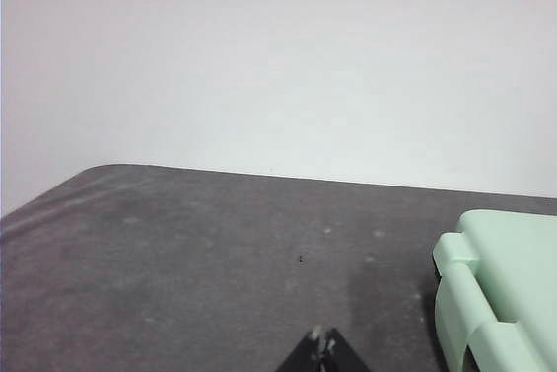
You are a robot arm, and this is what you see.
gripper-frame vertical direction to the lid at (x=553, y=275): down
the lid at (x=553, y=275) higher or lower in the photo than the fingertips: higher
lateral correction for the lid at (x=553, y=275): 15.3 cm to the right
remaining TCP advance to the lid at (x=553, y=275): 16.7 cm
